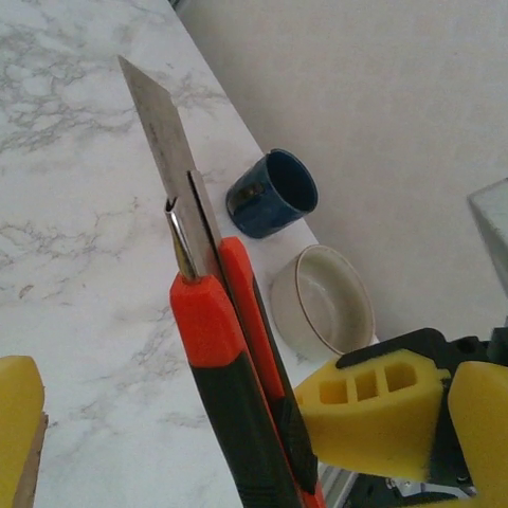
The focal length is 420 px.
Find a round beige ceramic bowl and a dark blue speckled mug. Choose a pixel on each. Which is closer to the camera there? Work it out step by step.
Round beige ceramic bowl: at (322, 309), depth: about 56.7 cm
Dark blue speckled mug: at (258, 191), depth: about 48.5 cm
Depths: 48.5 < 56.7
Answer: dark blue speckled mug
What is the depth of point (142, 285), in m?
0.408
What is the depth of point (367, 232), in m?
0.661
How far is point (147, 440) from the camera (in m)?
0.347
